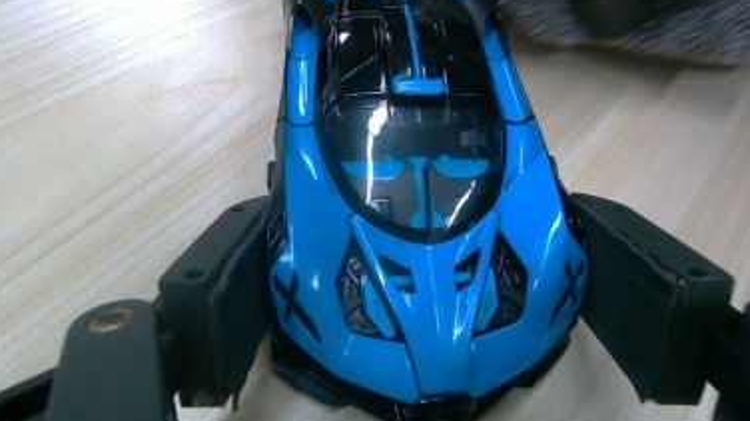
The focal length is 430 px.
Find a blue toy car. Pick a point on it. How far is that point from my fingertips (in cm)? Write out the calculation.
Where the fingertips would meet: pixel (418, 224), depth ~ 11.4 cm
Blue toy car: pixel (425, 252), depth ~ 7.9 cm
Forward = object depth - fingertip depth = 7.9 - 11.4 = -3.5 cm
Right of the fingertips ~ -0.2 cm
Down from the fingertips ~ 0.3 cm
Straight-line distance = sqrt(forward**2 + right**2 + down**2) = sqrt((-3.5)**2 + (-0.2)**2 + 0.3**2) = 3.5 cm
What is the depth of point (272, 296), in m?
0.080
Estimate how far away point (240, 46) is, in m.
0.149
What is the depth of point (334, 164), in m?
0.085
